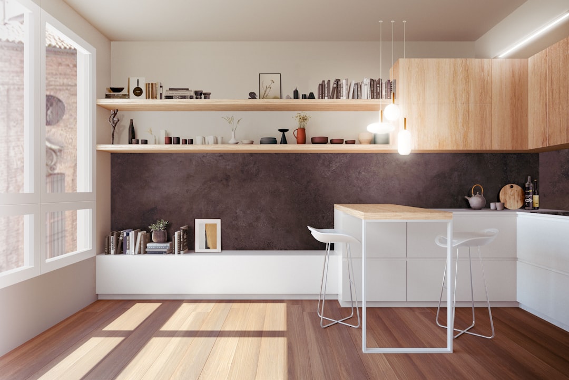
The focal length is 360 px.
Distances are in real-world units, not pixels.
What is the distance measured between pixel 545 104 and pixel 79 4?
4.51 m

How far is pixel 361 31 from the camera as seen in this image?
3.95m

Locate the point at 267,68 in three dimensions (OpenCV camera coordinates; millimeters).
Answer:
(-203, -1438, 4207)

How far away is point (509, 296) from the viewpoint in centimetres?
359

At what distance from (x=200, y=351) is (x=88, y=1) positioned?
3.26m

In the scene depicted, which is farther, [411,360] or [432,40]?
[432,40]

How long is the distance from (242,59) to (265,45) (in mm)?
331

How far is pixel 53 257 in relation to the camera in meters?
3.17

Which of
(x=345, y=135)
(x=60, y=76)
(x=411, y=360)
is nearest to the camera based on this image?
(x=411, y=360)

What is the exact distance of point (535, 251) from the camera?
10.8ft

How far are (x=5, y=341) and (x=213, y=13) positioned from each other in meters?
3.28

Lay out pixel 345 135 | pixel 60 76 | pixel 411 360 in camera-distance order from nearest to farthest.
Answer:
1. pixel 411 360
2. pixel 60 76
3. pixel 345 135

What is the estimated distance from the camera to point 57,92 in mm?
3256

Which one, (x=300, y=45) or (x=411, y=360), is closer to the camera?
(x=411, y=360)

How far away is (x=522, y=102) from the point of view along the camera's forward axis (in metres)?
3.68

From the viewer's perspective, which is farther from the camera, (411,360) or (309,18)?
(309,18)

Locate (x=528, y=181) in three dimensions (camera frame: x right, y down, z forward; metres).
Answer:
(2.78, -0.10, 4.05)

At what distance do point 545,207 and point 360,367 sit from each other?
3.01 m

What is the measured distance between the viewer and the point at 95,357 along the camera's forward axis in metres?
2.50

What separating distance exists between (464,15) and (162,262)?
4.05 meters

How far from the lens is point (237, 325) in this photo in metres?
3.13

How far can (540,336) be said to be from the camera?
9.40 feet

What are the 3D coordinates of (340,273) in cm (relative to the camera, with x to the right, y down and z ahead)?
(58, 86, 367)
